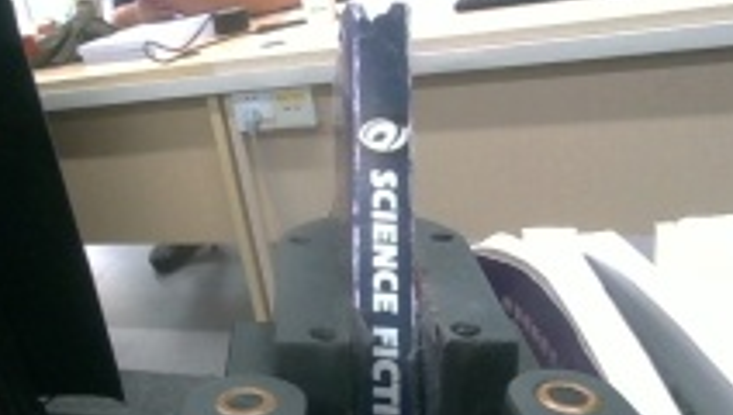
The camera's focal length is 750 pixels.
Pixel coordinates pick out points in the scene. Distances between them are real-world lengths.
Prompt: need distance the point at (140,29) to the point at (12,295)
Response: 0.69m

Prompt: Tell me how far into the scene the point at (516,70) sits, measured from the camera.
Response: 1.37m

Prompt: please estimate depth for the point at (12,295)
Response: 1.38m

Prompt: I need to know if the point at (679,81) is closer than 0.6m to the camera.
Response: nope

